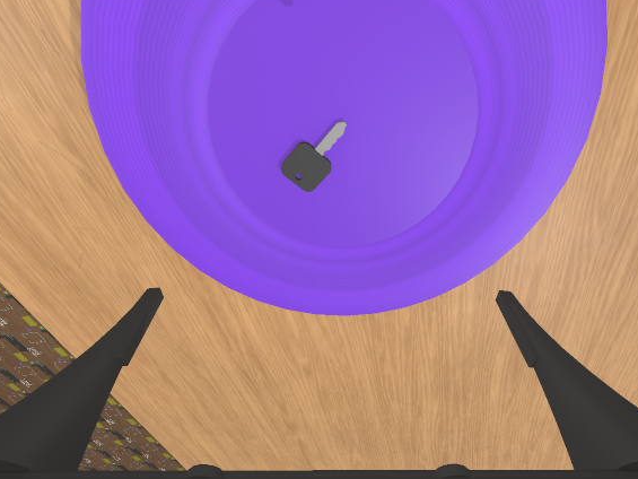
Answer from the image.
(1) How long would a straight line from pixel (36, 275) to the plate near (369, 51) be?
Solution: 27.8 cm
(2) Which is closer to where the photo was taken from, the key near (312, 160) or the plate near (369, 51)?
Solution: the plate
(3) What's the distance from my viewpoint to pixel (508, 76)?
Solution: 17.2 cm
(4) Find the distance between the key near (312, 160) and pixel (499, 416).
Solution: 34.0 cm
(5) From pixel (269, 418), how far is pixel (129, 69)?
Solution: 33.8 cm
